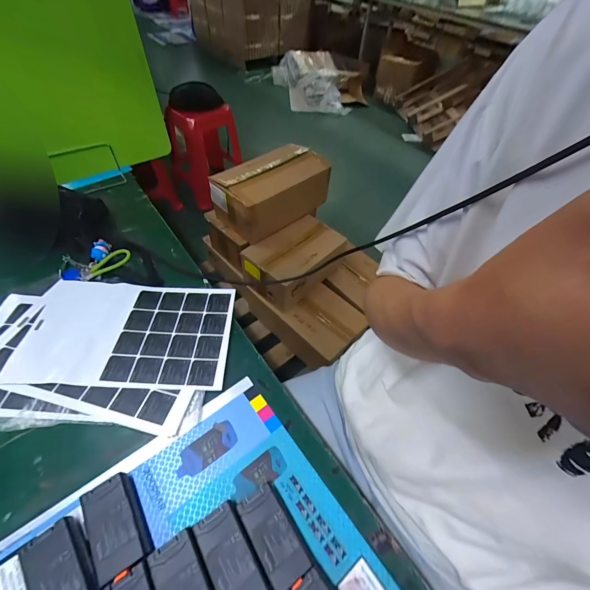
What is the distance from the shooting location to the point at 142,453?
0.37 metres

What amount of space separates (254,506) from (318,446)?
10.4cm

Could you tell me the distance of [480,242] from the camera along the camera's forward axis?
0.829ft

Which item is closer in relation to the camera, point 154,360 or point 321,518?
point 321,518

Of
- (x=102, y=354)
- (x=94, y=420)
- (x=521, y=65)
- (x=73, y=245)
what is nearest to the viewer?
(x=521, y=65)

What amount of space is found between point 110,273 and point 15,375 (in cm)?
20.1

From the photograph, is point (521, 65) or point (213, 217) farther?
point (213, 217)

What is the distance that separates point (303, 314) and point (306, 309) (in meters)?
0.02

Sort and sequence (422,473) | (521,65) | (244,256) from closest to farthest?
(521,65) → (422,473) → (244,256)

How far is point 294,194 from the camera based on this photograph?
41.20 inches

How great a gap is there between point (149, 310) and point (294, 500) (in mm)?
356

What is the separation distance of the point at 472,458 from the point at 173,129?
6.159 feet

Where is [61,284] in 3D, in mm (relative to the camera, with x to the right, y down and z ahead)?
(-402, -19, 509)

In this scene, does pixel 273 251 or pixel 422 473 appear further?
pixel 273 251

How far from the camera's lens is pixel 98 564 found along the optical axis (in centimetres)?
28.8

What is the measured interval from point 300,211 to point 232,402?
869 millimetres

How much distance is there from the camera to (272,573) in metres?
0.29

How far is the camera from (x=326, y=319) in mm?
1061

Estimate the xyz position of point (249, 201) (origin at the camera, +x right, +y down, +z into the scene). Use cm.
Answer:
(-14.4, -29.7, 94.1)

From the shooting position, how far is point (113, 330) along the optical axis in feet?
1.53

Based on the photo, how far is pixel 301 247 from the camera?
1077 mm

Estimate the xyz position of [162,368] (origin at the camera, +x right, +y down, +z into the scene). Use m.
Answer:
(-0.194, 0.108, 0.433)

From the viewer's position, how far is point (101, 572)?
0.28 metres
